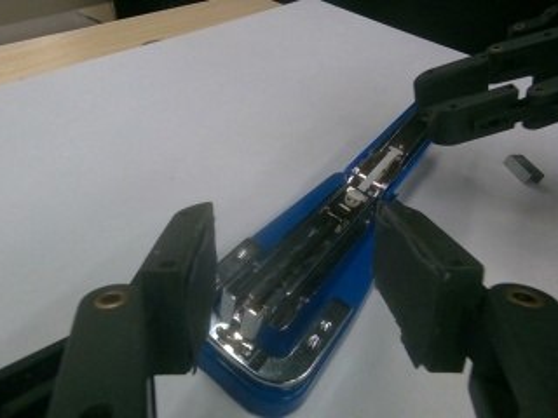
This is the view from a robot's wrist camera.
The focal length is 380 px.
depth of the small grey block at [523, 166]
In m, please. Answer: 0.274 meters
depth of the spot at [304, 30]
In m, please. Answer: 0.412 meters
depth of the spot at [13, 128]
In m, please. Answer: 0.208 meters
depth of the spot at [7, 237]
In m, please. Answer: 0.157 meters
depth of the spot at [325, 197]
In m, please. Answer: 0.176 meters
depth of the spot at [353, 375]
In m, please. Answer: 0.147 meters
